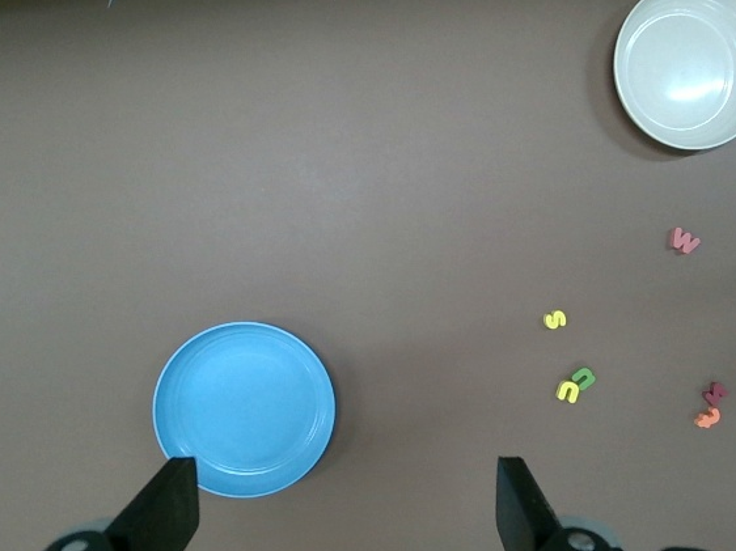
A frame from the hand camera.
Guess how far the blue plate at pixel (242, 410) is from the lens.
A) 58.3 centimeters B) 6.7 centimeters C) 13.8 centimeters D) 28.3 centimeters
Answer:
A)
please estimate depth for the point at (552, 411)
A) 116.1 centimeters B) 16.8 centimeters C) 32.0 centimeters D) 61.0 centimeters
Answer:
D)
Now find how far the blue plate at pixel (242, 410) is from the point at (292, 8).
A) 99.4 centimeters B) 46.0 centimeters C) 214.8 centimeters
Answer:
B)
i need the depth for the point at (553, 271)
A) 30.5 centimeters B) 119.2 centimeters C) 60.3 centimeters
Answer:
C)
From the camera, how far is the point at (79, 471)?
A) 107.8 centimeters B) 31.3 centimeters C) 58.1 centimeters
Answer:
C)
